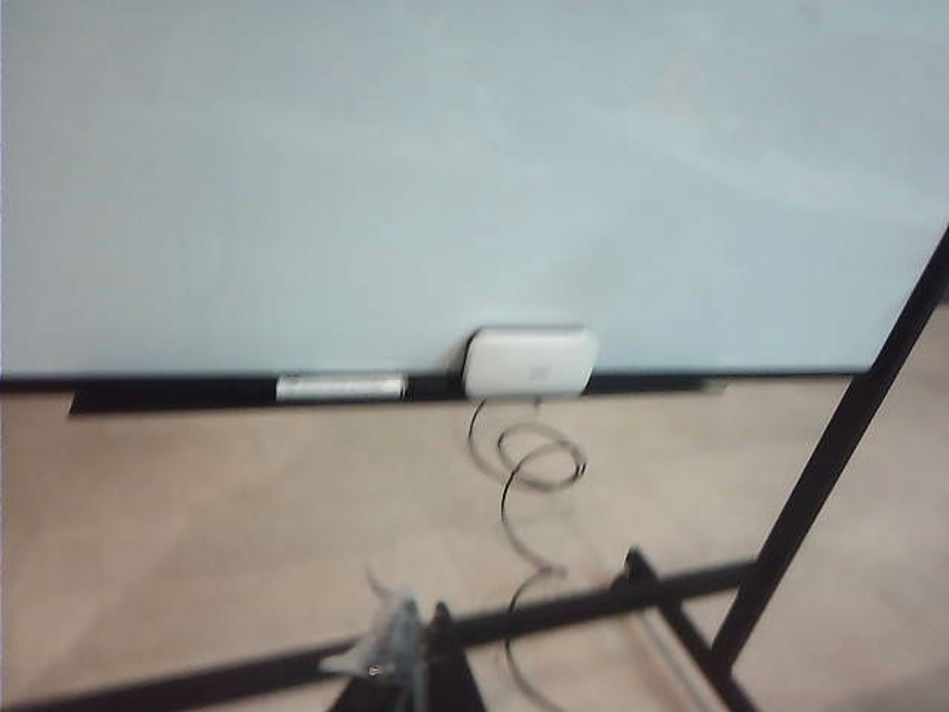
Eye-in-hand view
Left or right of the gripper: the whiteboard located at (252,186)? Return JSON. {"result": "left"}
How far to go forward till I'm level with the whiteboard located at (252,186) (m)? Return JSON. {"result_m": 0.400}
